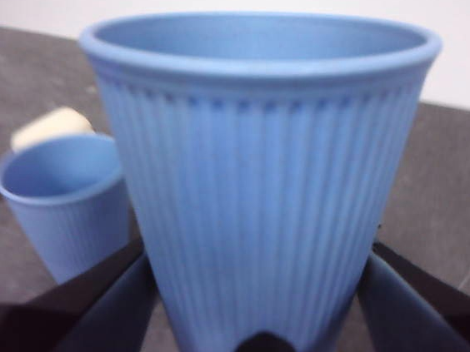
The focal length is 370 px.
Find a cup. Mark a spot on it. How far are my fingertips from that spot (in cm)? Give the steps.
Where the fingertips would meet: at (258, 238), depth ≈ 13.4 cm
Cup: at (261, 184), depth ≈ 6.4 cm
Ahead = object depth - fingertip depth = 6.4 - 13.4 = -7.0 cm
Right of the fingertips ≈ 0.0 cm
Down from the fingertips ≈ -2.3 cm
Total distance = sqrt(ahead^2 + right^2 + down^2) = sqrt((-7.0)^2 + 0.0^2 + (-2.3)^2) = 7.4 cm
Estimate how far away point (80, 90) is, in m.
0.60
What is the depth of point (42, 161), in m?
0.28
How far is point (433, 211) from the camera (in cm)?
40.6
